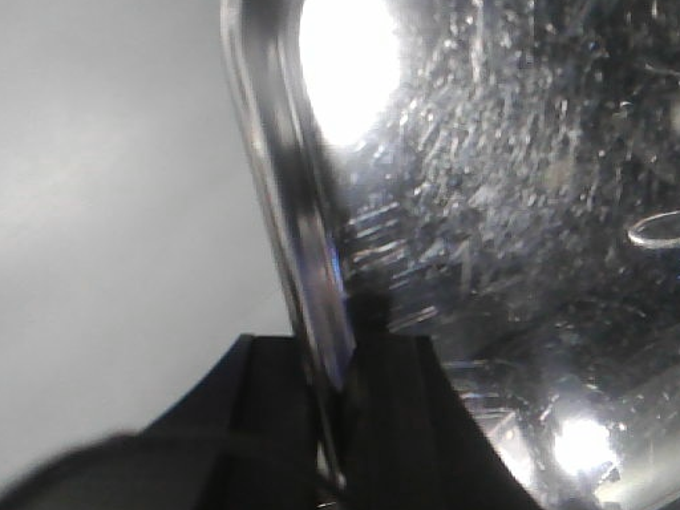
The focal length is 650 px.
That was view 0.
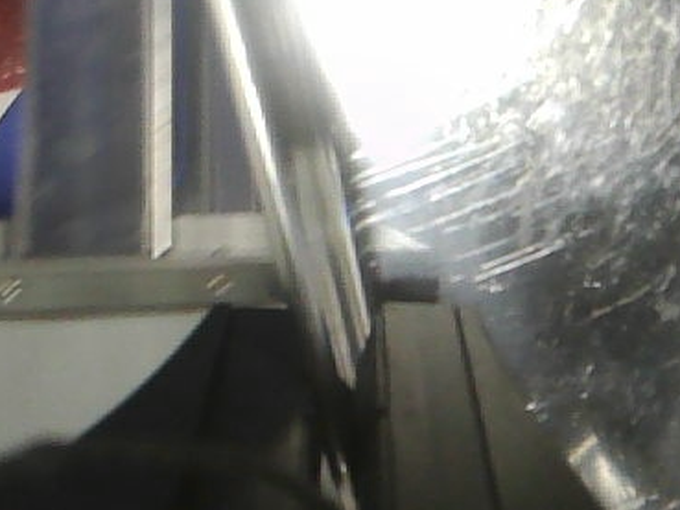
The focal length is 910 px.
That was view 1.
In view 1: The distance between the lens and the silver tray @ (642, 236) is 21.6 centimeters.
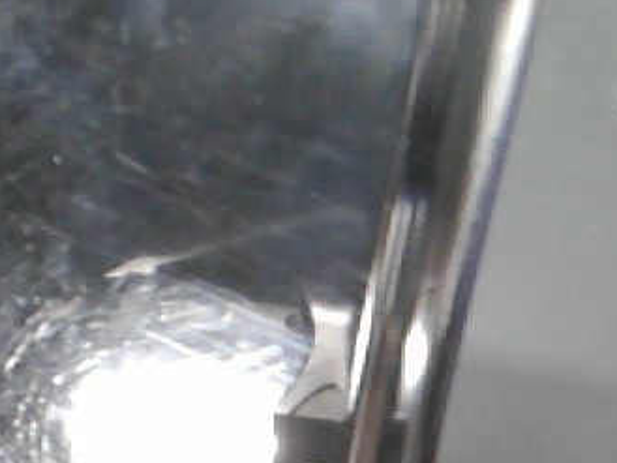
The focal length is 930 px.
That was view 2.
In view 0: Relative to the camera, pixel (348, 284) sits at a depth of 12.7 centimeters.
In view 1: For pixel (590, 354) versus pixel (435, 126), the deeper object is pixel (590, 354).
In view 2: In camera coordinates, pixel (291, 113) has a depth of 19.1 centimeters.
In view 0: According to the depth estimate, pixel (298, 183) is 12.2 centimeters from the camera.
